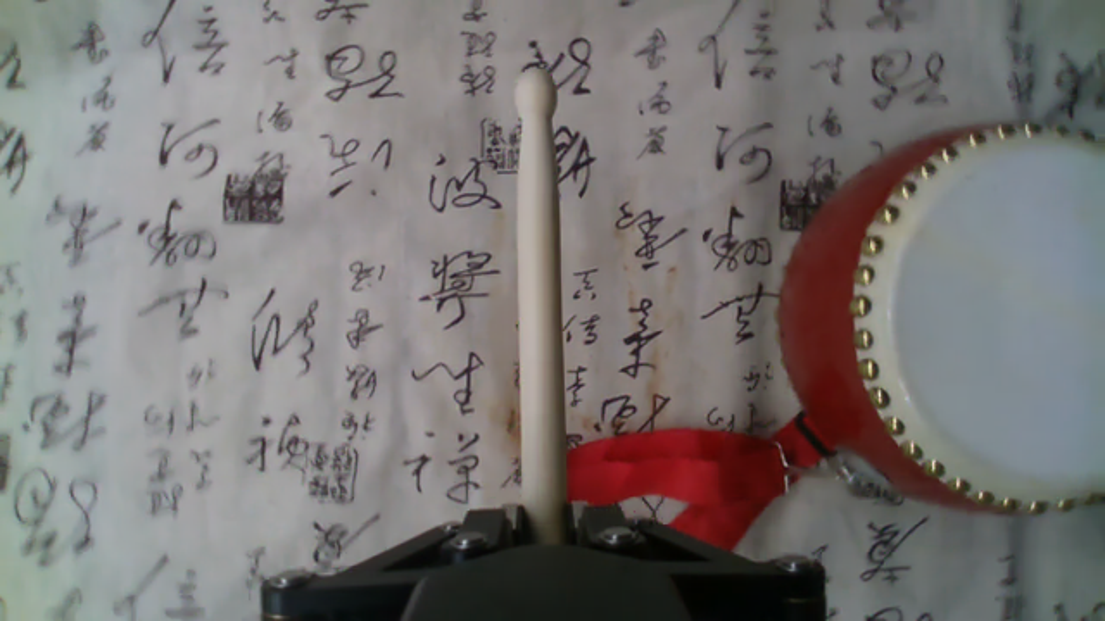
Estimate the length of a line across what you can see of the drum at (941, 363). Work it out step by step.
True span ≈ 16.3 cm
Endpoints: (941, 135), (941, 502)
Span in pixels = 502 - 135 = 367 px
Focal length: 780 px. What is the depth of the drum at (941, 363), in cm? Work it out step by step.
Depth = focal length * true span / span in pixels = 780 * 16.3 / 367 = 34.6 cm
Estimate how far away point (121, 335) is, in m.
0.419
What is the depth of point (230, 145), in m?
0.427
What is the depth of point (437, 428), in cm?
42.6
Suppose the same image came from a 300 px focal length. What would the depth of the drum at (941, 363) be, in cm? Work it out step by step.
Depth = focal length * true span / span in pixels = 300 * 16.3 / 367 = 13.3 cm
